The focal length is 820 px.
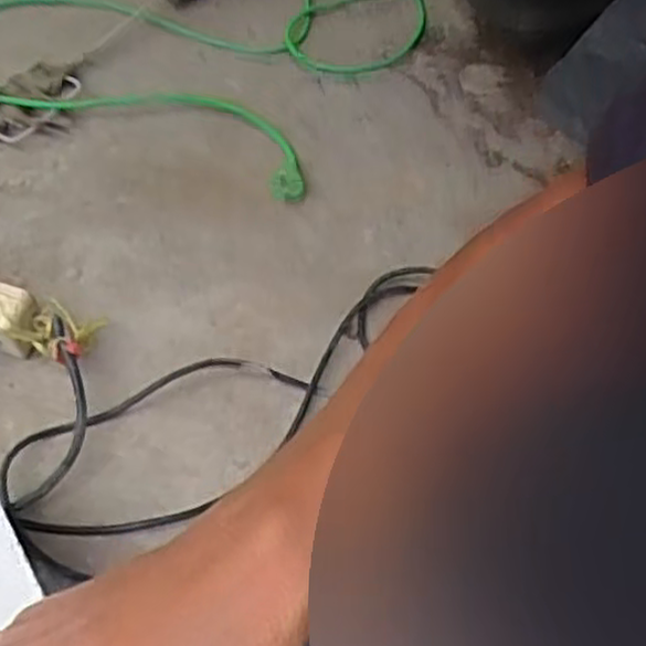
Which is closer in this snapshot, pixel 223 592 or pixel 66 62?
pixel 223 592

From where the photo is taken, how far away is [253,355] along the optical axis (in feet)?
2.32

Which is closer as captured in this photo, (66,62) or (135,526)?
(135,526)

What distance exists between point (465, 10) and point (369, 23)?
0.464 feet

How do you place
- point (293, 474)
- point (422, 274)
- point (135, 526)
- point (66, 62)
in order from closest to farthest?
1. point (293, 474)
2. point (135, 526)
3. point (422, 274)
4. point (66, 62)

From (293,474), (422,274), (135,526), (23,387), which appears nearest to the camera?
(293,474)

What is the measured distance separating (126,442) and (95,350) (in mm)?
88

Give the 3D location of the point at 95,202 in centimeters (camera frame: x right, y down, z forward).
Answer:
(-21.3, -11.3, 76.6)

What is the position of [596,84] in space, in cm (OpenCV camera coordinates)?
(18.4, -16.1, 56.5)

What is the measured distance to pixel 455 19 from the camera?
3.445 ft

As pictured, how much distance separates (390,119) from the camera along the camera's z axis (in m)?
0.85

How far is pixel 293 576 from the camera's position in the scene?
235 millimetres

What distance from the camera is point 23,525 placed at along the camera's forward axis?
572 millimetres

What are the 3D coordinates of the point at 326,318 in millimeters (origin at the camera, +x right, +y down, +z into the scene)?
(3, -4, 692)

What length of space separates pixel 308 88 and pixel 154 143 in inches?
7.71

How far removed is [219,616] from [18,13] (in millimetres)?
826

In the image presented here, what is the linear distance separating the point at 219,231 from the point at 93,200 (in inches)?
4.90

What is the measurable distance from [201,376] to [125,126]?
0.969 feet

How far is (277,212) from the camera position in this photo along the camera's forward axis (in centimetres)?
78.6

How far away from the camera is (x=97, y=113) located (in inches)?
31.53

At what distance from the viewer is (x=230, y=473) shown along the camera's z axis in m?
0.61

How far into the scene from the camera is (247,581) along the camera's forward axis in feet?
0.76

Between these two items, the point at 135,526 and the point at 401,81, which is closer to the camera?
the point at 135,526
